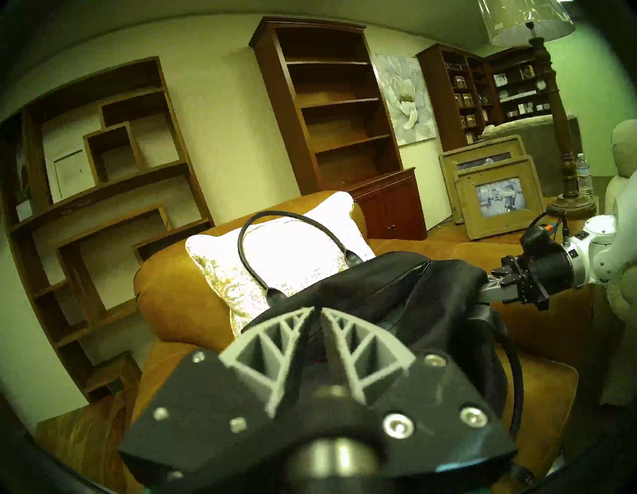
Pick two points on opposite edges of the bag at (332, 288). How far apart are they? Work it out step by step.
Real size ≈ 45.2 cm
Opposite edges: (240, 257), (494, 343)
Apparent size = √((494 - 240)² + (343 - 257)²) = 268 px
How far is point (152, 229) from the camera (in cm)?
142.7
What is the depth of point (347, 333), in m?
0.094
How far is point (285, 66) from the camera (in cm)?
150.3
